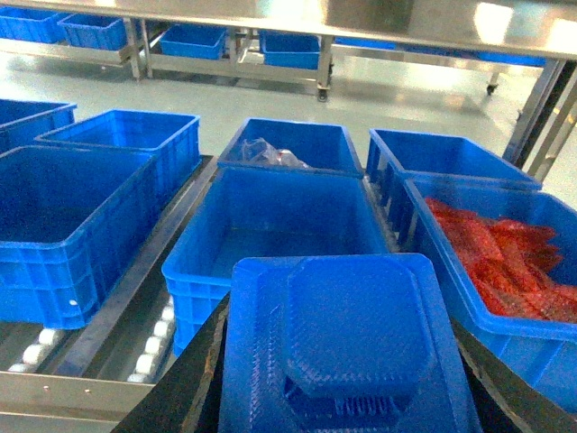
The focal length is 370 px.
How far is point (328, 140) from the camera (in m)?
1.235
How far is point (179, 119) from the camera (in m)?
1.216
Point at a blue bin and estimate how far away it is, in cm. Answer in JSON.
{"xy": [327, 142], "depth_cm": 123.9}
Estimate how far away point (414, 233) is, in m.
0.745
